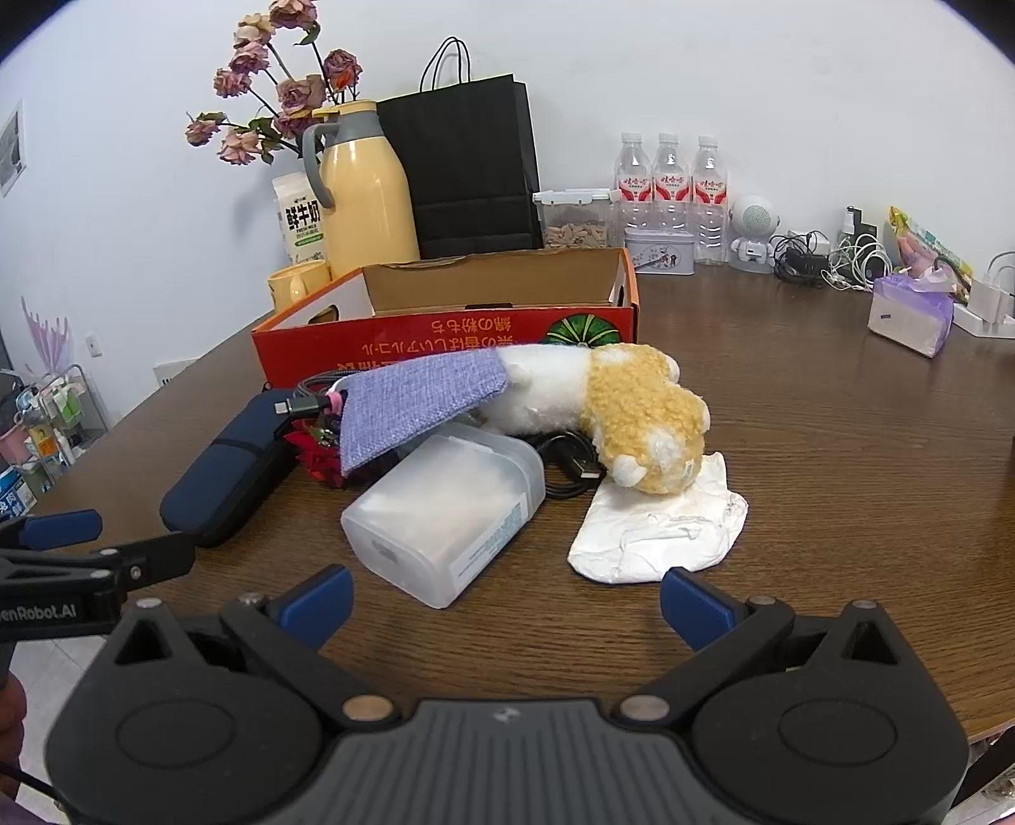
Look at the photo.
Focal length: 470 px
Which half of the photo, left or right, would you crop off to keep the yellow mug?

Right

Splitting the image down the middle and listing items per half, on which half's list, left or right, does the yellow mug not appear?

Right

